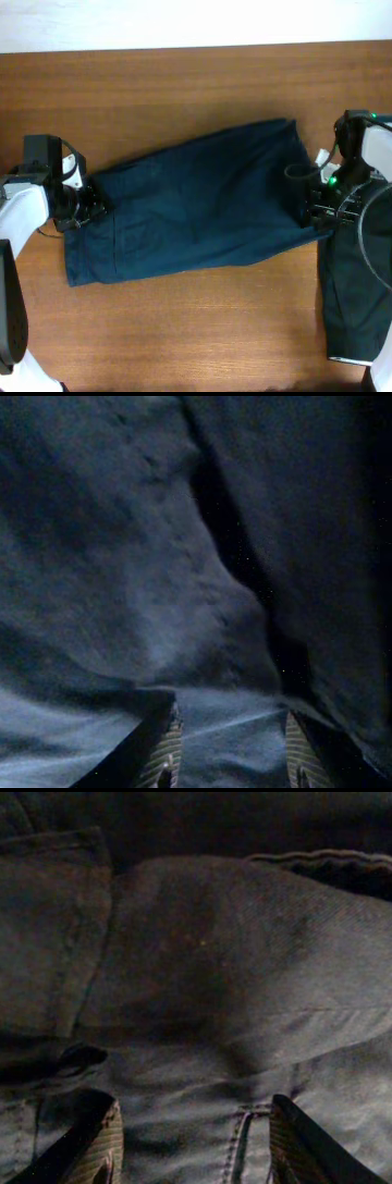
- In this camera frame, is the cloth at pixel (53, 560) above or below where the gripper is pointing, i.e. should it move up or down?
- up
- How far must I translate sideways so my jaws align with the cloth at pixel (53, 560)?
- 4.0 cm to the left
